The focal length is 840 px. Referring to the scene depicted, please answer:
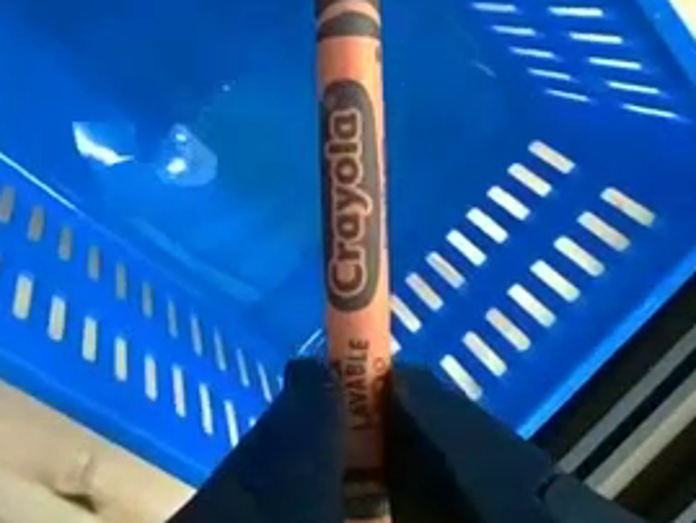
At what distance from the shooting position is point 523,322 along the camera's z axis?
0.181 m

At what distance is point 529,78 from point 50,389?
0.125 metres

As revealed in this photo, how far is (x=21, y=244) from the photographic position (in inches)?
5.86

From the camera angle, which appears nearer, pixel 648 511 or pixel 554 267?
pixel 554 267

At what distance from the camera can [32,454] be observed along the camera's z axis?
19.9 centimetres

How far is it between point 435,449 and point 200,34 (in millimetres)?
115

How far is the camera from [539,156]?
201 millimetres

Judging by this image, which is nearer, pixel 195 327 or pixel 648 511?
pixel 195 327

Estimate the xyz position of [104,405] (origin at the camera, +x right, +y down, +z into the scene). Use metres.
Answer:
(-0.040, 0.023, 0.135)

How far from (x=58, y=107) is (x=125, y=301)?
0.042 meters

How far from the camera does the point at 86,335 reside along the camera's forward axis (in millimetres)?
143

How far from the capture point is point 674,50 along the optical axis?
0.472 feet

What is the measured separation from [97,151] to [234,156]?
0.097 feet

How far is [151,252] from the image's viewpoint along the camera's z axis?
18.5 centimetres

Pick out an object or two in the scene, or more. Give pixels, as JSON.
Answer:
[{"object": "orange crayon", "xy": [348, 179]}]

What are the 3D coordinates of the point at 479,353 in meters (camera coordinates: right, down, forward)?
(0.028, 0.020, 0.183)

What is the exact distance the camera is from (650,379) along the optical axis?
0.761 ft

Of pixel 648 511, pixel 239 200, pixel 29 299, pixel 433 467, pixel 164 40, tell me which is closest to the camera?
pixel 433 467
